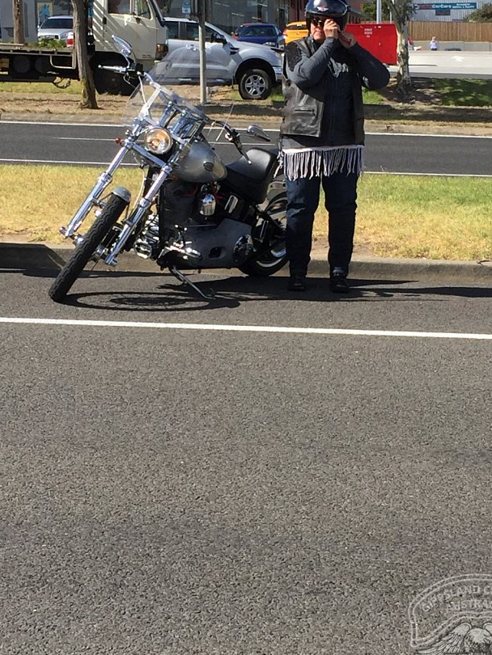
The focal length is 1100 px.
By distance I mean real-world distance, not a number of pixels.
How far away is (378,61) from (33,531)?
4.82m

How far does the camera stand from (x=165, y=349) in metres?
6.27

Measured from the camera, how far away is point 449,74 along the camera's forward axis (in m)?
37.8

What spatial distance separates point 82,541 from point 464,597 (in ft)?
4.30

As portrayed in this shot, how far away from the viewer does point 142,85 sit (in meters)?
7.56

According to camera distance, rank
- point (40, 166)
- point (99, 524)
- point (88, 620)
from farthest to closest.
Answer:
point (40, 166) → point (99, 524) → point (88, 620)

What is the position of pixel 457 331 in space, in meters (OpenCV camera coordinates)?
(1.31, 0.03, 6.81)

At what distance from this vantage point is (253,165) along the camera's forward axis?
7.95 metres

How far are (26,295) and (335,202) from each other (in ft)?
7.44

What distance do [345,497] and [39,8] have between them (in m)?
55.1

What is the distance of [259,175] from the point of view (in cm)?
792

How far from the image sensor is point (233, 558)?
3730 millimetres

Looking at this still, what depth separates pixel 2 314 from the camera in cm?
701

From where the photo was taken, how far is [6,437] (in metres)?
4.83

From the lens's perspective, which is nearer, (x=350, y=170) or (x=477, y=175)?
(x=350, y=170)

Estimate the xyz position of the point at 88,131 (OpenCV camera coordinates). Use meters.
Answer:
(-2.91, -3.63, 20.37)

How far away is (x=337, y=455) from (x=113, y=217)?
2935 mm

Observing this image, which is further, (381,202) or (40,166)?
(40,166)

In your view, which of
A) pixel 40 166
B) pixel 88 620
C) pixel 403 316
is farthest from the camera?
pixel 40 166

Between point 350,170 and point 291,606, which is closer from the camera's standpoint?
point 291,606

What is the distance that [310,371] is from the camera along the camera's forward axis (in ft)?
19.3

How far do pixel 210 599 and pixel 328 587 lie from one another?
385mm

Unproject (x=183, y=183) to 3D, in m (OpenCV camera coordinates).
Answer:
(-0.43, -0.98, 7.50)
